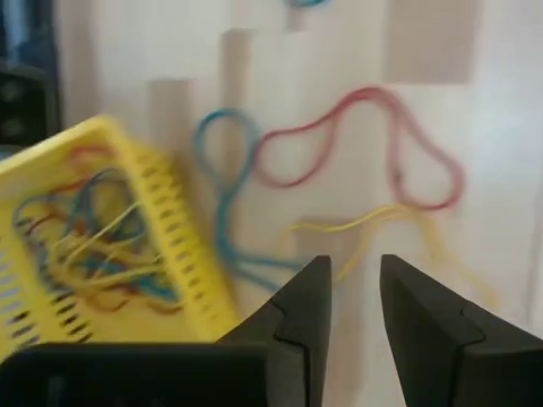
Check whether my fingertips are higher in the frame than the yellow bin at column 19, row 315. Yes.
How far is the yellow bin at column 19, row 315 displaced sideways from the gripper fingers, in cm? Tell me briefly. Approximately 17.0 centimetres left.
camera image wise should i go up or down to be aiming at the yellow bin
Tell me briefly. Down, in the image.
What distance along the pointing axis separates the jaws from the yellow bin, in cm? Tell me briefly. Roughly 6.3 centimetres ahead of the tips.
